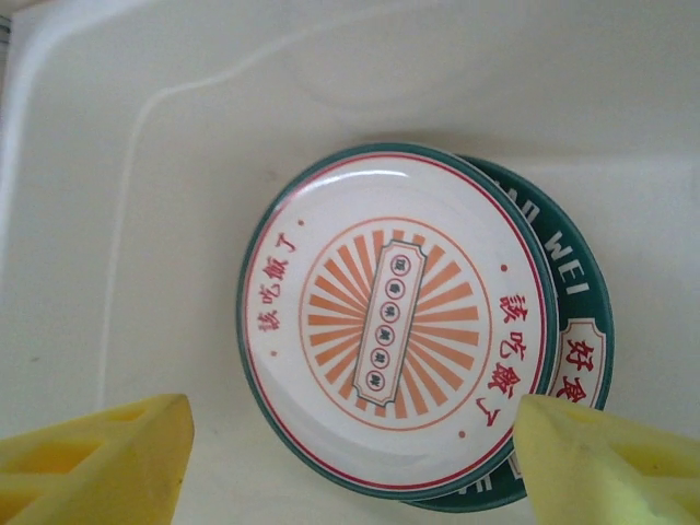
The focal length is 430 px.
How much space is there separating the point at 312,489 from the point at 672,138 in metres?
0.301

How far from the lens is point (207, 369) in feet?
0.835

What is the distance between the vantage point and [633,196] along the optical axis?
0.700 ft

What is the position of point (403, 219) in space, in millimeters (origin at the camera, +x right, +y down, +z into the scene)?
(28, -22, 222)

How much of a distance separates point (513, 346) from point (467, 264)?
4.2 centimetres

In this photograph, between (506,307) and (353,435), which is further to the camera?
(353,435)

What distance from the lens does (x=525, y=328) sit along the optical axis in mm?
185

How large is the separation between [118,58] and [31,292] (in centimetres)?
11.0

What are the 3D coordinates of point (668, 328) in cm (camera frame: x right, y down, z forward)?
(15.3, 3.1, 20.3)

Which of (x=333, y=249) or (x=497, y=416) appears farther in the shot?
(x=333, y=249)

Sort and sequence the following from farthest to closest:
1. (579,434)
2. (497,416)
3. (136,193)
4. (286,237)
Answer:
(286,237) → (136,193) → (497,416) → (579,434)

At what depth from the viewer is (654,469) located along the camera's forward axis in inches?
2.75

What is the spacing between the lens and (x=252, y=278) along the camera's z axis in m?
0.263

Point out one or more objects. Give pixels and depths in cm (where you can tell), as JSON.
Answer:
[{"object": "dark green-rimmed plate", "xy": [580, 349], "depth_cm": 18.3}, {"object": "sunburst plate", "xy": [393, 317], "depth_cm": 22.4}, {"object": "bin floor", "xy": [163, 219]}]

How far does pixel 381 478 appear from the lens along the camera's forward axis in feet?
0.702

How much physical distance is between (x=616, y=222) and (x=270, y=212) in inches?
7.38

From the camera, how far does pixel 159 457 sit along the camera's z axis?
8.0cm

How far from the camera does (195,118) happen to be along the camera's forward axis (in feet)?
0.726
